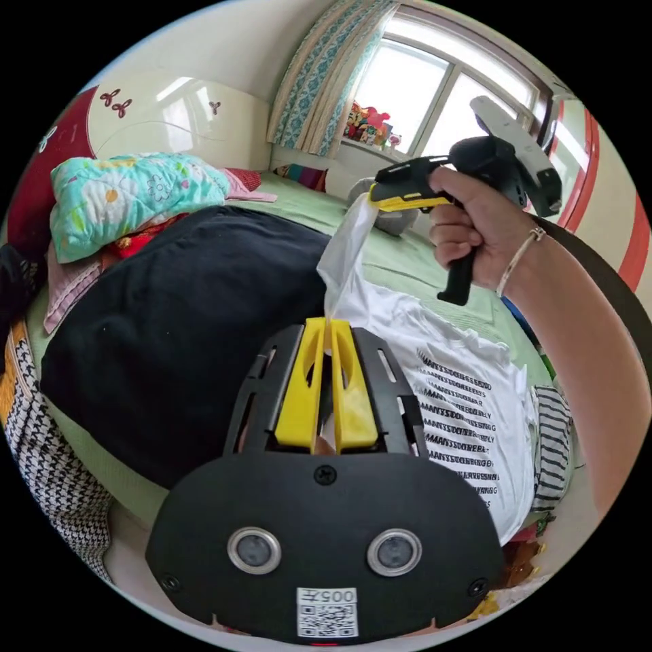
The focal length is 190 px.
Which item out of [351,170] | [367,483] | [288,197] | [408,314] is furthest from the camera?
[351,170]

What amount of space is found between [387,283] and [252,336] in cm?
54.3

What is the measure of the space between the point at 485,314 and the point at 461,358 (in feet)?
2.116

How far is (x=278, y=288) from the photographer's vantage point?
0.246 metres

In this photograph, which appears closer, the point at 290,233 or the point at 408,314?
the point at 290,233

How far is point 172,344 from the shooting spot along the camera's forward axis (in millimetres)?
150

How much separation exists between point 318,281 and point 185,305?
0.186m

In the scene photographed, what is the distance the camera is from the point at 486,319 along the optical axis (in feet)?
2.673

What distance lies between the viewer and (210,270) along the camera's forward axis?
0.683ft

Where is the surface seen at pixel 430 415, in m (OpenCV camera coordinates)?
(0.212, 0.179, 0.345)

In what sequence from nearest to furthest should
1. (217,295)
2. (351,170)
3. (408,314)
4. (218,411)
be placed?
(218,411) → (217,295) → (408,314) → (351,170)

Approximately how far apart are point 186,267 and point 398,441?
270 mm

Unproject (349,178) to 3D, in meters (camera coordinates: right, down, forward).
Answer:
(0.175, -1.383, 1.423)

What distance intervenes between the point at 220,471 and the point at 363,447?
5.1 centimetres

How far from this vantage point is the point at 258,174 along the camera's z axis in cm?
97.7

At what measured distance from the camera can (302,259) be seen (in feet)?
0.959

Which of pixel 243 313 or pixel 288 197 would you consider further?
pixel 288 197

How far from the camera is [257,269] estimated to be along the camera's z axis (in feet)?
0.797

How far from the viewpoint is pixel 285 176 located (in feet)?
4.819

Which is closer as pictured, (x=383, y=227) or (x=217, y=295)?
(x=217, y=295)

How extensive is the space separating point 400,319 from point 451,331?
0.696 feet

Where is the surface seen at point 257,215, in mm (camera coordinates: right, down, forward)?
(-147, -230, 327)

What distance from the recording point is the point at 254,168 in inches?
49.98
